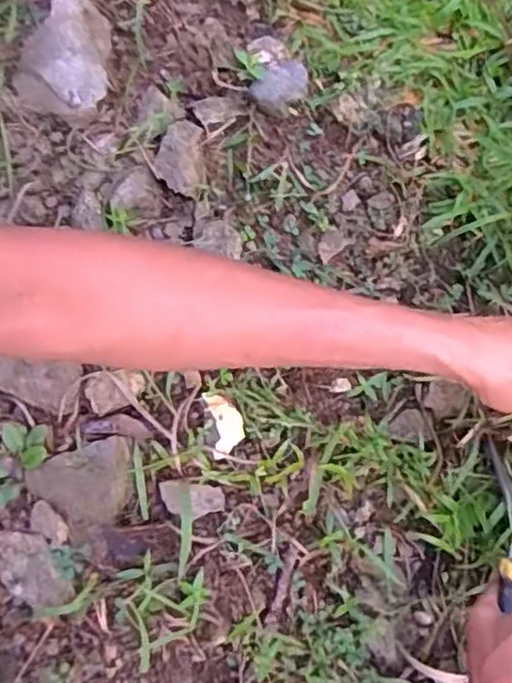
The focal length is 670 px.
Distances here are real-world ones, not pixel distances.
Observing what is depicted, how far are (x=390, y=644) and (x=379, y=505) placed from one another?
3.70 inches

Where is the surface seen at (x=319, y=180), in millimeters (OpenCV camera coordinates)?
(53, -131, 540)

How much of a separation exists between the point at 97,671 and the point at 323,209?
39.2 cm

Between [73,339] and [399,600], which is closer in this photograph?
[73,339]

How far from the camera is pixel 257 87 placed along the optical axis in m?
0.541

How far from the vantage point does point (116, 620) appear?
506 mm

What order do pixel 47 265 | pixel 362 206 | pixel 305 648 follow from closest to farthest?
1. pixel 47 265
2. pixel 305 648
3. pixel 362 206

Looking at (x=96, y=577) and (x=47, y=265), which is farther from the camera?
(x=96, y=577)

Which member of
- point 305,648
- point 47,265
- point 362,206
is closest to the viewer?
point 47,265

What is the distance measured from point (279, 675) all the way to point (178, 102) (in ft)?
1.479

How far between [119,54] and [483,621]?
519mm

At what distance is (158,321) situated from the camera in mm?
341

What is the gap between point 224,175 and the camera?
1.820 feet

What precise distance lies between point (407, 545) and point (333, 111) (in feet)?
1.131

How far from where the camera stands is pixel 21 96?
56.9 cm

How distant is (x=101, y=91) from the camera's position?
558mm

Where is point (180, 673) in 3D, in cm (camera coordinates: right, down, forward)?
(-5.5, 24.6, 50.1)

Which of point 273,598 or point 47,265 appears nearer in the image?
point 47,265

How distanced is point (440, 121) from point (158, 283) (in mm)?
309

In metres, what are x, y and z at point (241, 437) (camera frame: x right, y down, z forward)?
(-0.010, 0.073, 0.513)

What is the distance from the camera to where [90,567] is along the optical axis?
0.497 meters

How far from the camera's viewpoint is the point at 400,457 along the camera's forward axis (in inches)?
19.26

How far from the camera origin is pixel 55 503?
51.3 cm
